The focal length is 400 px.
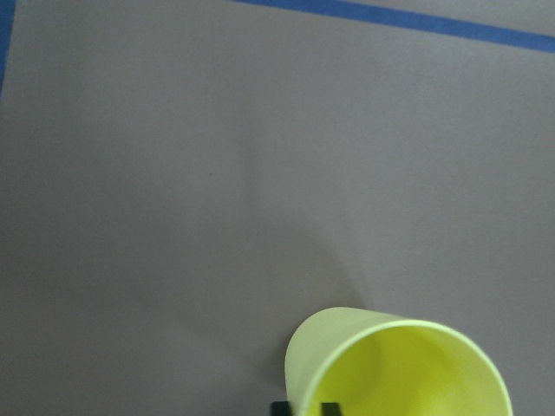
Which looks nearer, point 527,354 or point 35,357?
point 35,357

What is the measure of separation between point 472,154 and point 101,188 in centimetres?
20.2

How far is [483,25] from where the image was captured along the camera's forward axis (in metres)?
0.234

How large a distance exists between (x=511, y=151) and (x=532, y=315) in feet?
0.311

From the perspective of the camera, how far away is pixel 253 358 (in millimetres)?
211

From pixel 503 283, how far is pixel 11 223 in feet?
0.868

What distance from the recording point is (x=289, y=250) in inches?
8.46

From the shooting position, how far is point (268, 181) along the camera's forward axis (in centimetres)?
21.5

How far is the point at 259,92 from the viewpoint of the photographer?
216mm

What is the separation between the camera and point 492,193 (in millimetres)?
229

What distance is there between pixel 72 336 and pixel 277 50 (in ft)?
0.598

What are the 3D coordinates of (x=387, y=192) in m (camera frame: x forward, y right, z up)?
(0.222, 0.060, 0.010)

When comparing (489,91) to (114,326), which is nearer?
(114,326)

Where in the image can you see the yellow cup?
(397, 373)

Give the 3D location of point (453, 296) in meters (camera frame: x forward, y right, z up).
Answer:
(0.224, 0.098, -0.048)

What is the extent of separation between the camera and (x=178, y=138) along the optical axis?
211mm

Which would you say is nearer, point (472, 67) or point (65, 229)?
point (65, 229)

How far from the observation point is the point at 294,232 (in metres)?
0.215
